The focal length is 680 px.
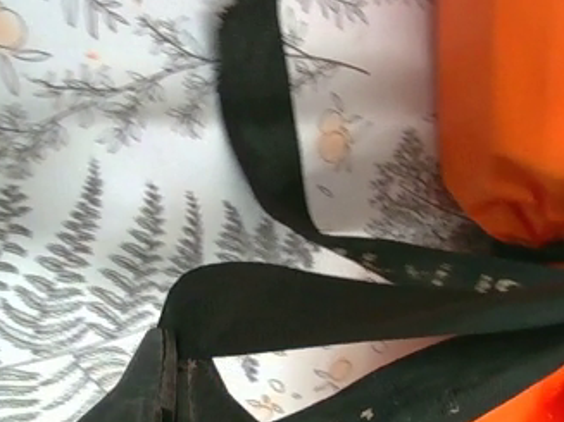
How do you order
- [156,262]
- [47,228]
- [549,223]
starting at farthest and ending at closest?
[549,223]
[156,262]
[47,228]

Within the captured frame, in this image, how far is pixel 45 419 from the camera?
0.181m

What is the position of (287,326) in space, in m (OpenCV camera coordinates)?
(0.001, 0.027, 0.158)

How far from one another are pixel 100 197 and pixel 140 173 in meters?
0.013

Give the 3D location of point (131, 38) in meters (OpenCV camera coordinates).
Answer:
(-0.039, -0.045, 0.176)

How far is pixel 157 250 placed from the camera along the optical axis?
0.192 m

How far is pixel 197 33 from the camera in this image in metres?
0.186

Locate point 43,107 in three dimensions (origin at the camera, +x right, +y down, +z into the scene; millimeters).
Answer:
(-60, -26, 166)

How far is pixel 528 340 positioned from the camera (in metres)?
0.184

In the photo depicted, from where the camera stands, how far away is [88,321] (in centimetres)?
18.4

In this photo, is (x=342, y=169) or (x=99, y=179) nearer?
(x=99, y=179)

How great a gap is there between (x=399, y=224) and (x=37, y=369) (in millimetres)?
132

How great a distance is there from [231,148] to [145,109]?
0.097 ft

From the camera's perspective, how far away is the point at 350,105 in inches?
8.69

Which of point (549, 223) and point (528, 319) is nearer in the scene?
point (528, 319)

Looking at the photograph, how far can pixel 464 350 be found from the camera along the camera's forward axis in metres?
0.179

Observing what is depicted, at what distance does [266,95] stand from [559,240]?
0.106 meters

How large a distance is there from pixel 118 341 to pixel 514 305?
0.347 feet

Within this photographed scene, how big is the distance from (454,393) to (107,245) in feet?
0.320

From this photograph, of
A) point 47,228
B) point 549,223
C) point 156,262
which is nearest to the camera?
point 47,228

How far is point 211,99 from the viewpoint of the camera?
7.57 inches

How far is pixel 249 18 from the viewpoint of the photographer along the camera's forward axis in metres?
0.193

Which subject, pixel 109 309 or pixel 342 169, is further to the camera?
pixel 342 169
